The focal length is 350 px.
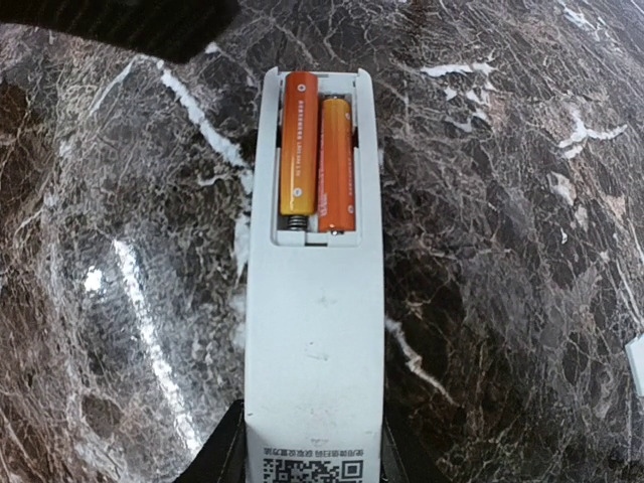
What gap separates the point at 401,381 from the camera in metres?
0.100

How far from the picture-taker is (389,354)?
0.102 m

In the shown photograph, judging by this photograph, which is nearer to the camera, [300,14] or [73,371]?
[73,371]

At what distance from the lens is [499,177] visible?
0.391 feet

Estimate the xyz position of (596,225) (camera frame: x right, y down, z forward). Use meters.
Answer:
(0.122, -0.007, 0.114)

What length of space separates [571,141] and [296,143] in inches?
5.12

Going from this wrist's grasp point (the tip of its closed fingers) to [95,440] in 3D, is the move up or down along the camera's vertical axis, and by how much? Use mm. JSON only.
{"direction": "down", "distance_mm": 19}

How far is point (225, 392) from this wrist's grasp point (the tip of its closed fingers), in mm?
29

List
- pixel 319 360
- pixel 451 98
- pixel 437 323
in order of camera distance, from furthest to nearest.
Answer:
pixel 451 98 > pixel 437 323 > pixel 319 360

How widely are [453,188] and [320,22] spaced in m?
0.101

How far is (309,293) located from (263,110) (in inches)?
2.27

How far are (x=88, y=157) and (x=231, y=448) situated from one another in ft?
0.414

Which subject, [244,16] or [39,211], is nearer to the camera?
[39,211]

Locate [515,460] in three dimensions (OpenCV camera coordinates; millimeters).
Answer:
(72, 77, 90)

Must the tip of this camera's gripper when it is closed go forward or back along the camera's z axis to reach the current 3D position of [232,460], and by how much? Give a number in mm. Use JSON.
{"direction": "back", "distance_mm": 24}

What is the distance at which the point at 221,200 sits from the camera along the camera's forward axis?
0.383ft

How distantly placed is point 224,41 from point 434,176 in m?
0.112

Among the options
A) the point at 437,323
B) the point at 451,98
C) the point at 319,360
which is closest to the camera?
the point at 319,360

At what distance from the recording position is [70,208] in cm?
11.7

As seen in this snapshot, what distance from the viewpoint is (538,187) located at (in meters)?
0.118

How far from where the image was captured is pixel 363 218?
0.300ft

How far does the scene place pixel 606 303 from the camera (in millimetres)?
105

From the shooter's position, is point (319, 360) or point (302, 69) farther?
point (302, 69)

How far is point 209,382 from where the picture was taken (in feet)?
0.328

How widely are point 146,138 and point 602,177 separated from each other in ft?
0.668

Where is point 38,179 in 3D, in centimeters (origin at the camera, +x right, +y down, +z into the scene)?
(-12.4, -2.9, 12.1)

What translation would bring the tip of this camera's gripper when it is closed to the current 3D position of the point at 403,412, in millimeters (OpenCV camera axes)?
(28, 1, 4)
